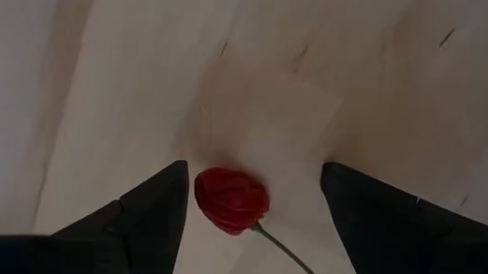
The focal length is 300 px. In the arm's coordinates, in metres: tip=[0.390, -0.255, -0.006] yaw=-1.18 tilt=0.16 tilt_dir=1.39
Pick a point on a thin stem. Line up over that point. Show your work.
Thin stem: pixel (257, 227)
Where the gripper would land: (258, 177)
Error right in the picture ~ 0.000 m
Error up in the picture ~ -0.018 m
Picture right, in the arm's axes = (cos(yaw), sin(yaw)) = (cos(-1.18), sin(-1.18)) = (0.381, -0.925)
Picture up, in the arm's axes = (-sin(yaw), cos(yaw)) = (0.925, 0.381)
Move = error right * picture right + error up * picture up = 0.000 * (0.381, -0.925) + (-0.018) * (0.925, 0.381) = (-0.017, -0.007) m
New position = tip + move = (0.390, -0.255) + (-0.017, -0.007) = (0.373, -0.262) m
Distance to move = sqrt((-0.017)**2 + (-0.007)**2) = 0.018 m
Lined up already (within 0.02 m)? 0.018 < 0.02, so yes
